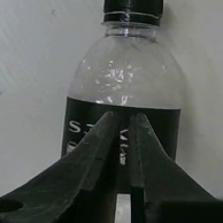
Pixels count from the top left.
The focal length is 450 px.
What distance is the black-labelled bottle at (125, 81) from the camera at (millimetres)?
218 mm
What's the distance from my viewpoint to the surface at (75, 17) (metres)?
0.269 m
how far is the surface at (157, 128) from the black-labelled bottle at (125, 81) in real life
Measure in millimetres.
28 mm
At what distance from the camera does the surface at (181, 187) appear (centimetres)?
8.6 cm
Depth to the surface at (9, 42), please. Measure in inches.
11.1 in
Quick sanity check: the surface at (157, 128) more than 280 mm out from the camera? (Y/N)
N
